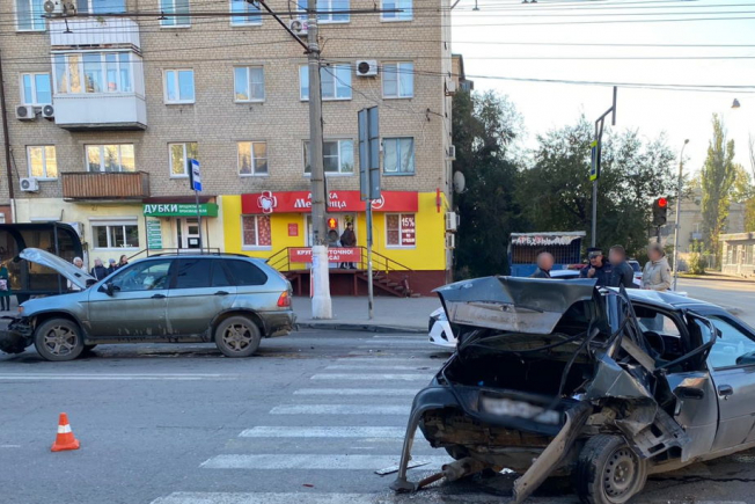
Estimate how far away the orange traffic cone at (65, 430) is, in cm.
637.1
